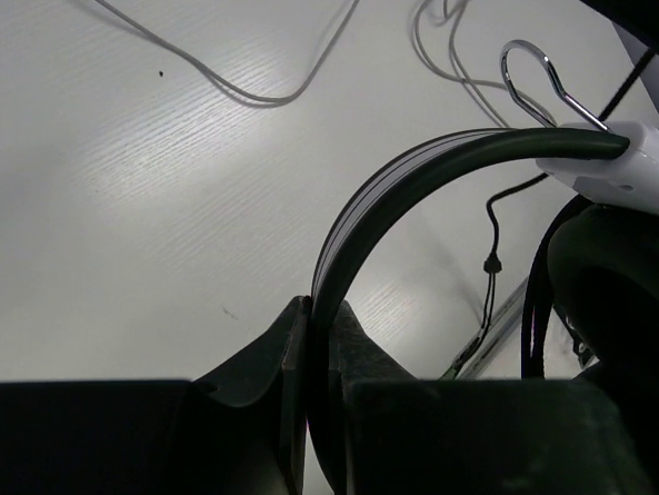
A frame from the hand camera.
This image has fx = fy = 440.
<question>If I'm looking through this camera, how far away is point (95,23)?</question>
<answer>The estimated depth of point (95,23) from the camera is 0.351 meters.</answer>
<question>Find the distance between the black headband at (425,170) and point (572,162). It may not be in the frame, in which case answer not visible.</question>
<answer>The vector from the black headband at (425,170) to point (572,162) has a length of 0.047 meters.</answer>
